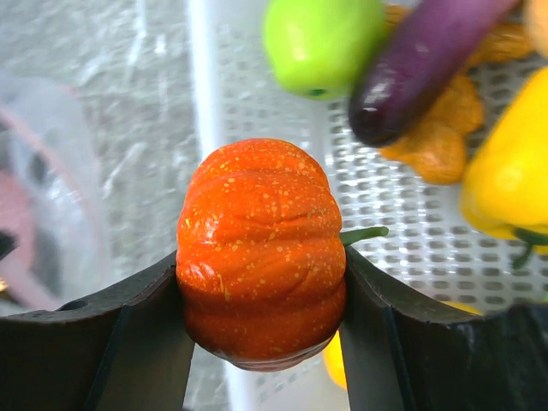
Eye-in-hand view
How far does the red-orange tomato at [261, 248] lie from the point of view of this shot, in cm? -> Maybe 9 centimetres.
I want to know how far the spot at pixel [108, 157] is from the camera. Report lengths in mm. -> I'd estimate 437 millimetres.
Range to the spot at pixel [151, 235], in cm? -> I'd estimate 40 centimetres.
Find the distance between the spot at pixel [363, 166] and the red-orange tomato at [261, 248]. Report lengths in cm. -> The distance is about 18 centimetres.
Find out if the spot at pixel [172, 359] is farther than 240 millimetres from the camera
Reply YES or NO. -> NO.
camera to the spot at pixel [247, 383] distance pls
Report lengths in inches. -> Maybe 8 inches.
